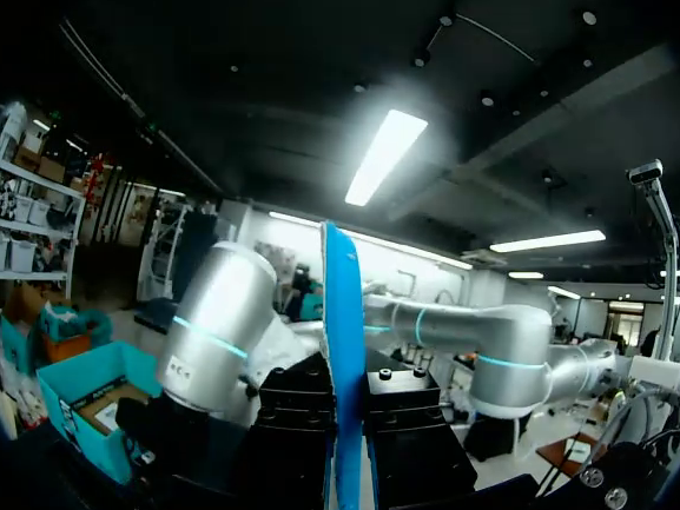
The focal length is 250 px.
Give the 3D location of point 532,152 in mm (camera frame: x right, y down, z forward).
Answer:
(1942, -1063, 1819)

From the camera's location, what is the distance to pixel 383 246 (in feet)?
16.332

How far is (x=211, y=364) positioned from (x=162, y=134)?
3889 millimetres

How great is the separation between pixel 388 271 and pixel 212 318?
4.839m

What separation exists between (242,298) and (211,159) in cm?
426.9

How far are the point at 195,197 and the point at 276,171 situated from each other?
188.0cm

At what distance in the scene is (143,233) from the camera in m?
3.138

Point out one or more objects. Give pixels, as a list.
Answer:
- insole (345, 382)

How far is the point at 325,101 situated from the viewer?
2.176 metres

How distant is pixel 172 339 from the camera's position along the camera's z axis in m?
0.198

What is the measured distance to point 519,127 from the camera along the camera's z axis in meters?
1.330

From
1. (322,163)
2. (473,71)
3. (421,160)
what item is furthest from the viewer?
(322,163)

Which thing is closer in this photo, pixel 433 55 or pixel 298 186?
pixel 433 55

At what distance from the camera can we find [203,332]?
20.6cm

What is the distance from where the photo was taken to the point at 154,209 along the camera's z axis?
3.380 meters

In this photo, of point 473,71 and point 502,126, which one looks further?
point 502,126

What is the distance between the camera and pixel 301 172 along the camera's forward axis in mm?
3648

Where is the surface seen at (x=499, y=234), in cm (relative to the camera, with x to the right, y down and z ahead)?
(280.7, -36.7, 376.2)
